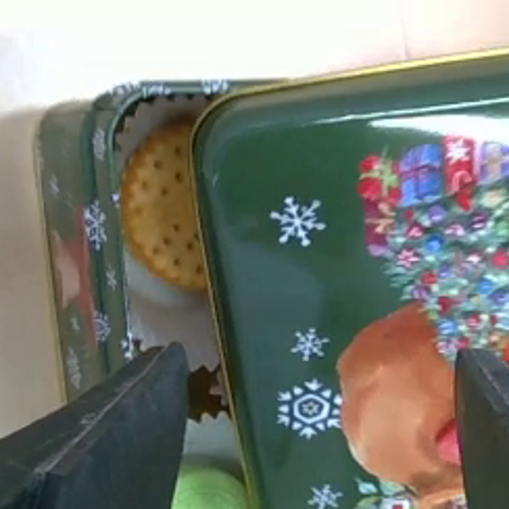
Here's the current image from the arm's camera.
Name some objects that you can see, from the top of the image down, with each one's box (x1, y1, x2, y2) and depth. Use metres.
white paper liner: [115, 96, 219, 369]; 0.230 m
round brown cracker: [121, 119, 207, 292]; 0.218 m

